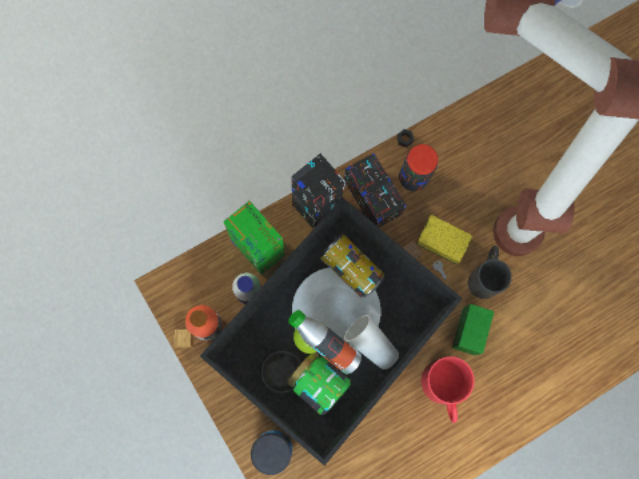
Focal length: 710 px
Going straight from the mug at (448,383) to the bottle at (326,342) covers 0.30 m.
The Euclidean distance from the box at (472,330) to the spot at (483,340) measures 0.03 m.
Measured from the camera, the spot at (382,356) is 1.36 m away.
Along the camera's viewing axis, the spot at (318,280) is 1.44 m out.
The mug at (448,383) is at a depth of 1.41 m.
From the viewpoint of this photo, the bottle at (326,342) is 1.27 m away.
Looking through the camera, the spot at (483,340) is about 1.36 m away.
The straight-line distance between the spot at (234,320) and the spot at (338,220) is 0.32 m.
